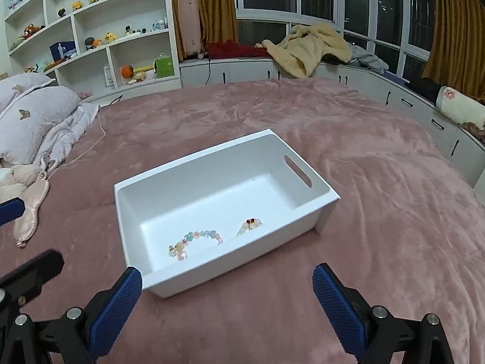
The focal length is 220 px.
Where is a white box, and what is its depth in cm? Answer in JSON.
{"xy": [221, 186], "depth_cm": 41.3}
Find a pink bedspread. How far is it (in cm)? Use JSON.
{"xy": [244, 350], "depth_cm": 24.2}
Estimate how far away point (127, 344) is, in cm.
24.9
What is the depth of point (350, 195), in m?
0.390
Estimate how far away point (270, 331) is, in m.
0.255
